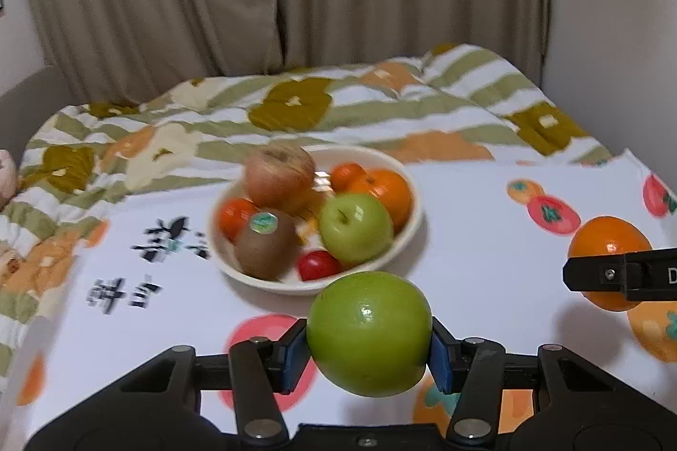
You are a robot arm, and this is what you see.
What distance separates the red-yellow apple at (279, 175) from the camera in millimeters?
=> ~297 mm
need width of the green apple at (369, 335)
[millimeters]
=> ~46 mm
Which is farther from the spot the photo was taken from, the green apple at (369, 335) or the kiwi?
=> The kiwi
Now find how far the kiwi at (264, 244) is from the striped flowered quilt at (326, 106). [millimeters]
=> ~687 mm
